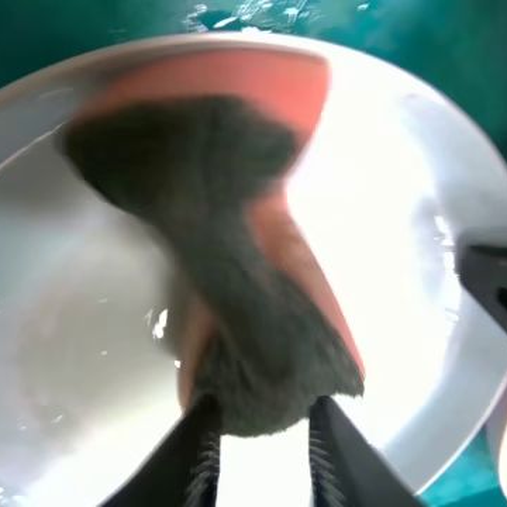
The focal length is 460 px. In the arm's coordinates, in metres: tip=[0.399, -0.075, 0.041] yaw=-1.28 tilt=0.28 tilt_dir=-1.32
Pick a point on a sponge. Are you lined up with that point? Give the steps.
Sponge: pixel (235, 268)
Spot straight below the gripper: (234, 339)
Error right in the image ~ 0.004 m
Error up in the image ~ 0.016 m
Image right, in the arm's axes = (cos(yaw), sin(yaw)) = (cos(-1.28), sin(-1.28)) = (0.287, -0.958)
Image up, in the arm's axes = (-sin(yaw), cos(yaw)) = (0.958, 0.287)
Move = error right * image right + error up * image up = 0.004 * (0.287, -0.958) + 0.016 * (0.958, 0.287) = (0.016, 0.001) m
Goal = tip + move = (0.399, -0.075) + (0.016, 0.001) = (0.415, -0.074) m
Length of the move = sqrt(0.016**2 + 0.001**2) = 0.016 m
Lined up (within 0.02 m)? 0.016 < 0.02, so yes
